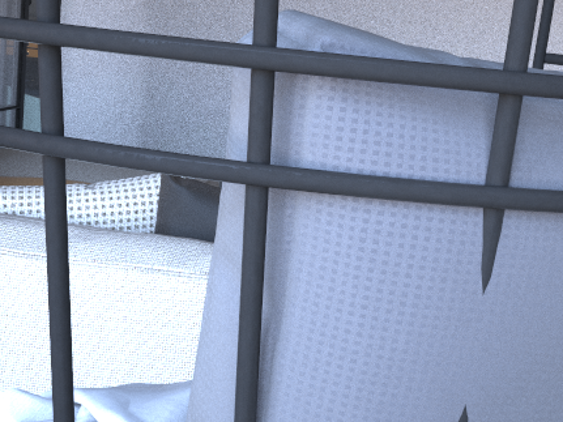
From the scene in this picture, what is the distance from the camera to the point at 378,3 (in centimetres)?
704

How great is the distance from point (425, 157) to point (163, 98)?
6.84 meters

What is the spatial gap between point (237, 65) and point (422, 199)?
0.11 meters

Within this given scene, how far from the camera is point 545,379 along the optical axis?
2.00ft

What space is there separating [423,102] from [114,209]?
1886 millimetres

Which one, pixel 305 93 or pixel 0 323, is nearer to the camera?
pixel 305 93

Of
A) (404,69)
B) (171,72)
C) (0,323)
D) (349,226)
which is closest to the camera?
(404,69)

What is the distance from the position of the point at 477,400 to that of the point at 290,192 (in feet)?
0.48

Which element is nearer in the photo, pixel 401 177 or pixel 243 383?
pixel 401 177

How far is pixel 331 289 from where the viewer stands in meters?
0.59

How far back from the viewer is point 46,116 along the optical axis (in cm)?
62

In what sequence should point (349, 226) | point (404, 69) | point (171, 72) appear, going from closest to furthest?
point (404, 69)
point (349, 226)
point (171, 72)

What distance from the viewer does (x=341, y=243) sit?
58cm

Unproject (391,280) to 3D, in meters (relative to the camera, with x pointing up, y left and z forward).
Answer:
(-0.03, -0.06, 0.58)

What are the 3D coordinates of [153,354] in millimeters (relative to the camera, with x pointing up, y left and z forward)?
(-252, 223, 2059)

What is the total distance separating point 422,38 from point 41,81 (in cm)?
657

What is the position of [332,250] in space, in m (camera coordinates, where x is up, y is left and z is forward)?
(-0.02, -0.03, 0.59)

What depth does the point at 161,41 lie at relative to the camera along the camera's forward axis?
1.84 feet

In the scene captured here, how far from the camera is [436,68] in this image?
54 centimetres

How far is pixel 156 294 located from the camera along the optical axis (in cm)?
207

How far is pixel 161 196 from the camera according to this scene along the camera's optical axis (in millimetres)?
2367

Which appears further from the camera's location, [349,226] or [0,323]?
[0,323]

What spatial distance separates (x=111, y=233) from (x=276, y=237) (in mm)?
1629
